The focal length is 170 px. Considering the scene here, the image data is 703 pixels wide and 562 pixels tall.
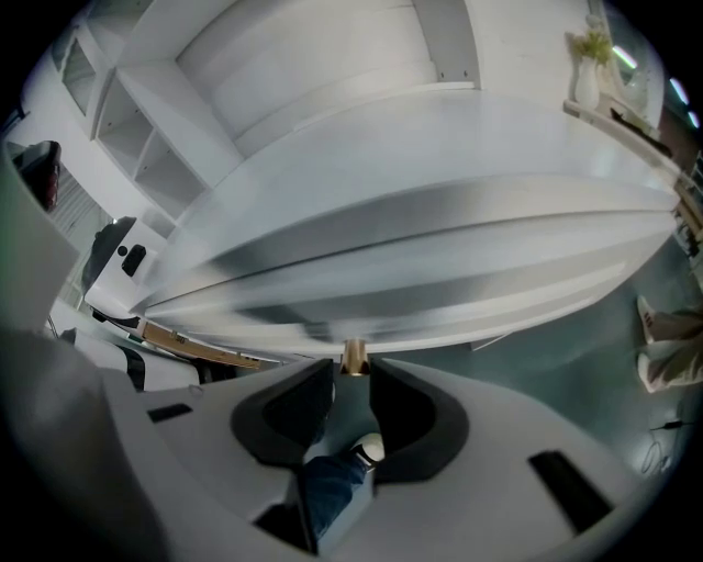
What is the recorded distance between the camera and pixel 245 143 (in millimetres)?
426

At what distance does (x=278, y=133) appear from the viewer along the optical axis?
0.41 m

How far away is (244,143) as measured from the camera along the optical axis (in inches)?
16.75

